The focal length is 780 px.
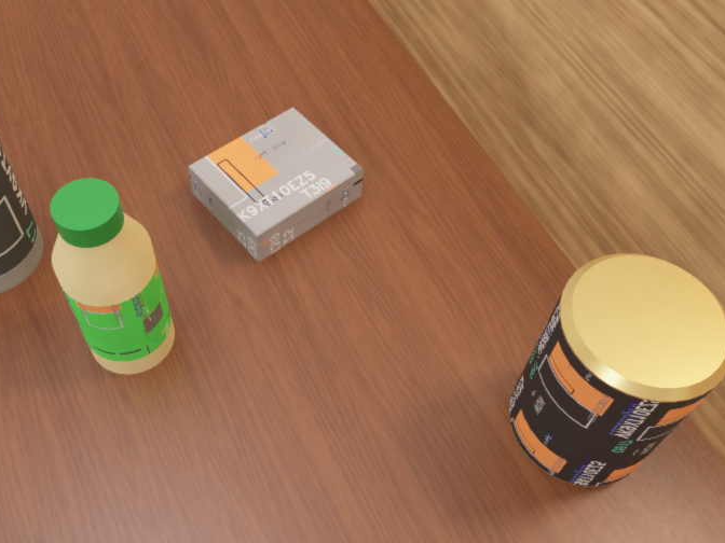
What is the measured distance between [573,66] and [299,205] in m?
0.37

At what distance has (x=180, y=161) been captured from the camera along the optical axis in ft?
1.71

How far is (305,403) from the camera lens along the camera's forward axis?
42.6cm

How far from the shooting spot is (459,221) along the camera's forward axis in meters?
0.51

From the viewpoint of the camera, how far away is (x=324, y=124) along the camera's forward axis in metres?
0.55

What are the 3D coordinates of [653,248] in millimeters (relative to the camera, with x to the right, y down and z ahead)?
(258, -21, 707)

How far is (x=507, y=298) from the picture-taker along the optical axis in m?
0.47

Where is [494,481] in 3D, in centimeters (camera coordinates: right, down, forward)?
(6.8, 10.9, 40.8)

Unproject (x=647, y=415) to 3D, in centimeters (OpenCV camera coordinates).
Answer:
(11.9, 6.0, 33.3)

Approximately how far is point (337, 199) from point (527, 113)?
391 millimetres

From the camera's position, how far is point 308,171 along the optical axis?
48.4 centimetres

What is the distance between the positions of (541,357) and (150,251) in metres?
0.19

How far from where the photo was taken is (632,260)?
1.171ft

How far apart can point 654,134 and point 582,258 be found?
0.19m

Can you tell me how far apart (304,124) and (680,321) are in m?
0.27

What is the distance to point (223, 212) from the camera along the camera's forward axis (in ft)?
1.56

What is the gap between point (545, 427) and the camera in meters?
0.38
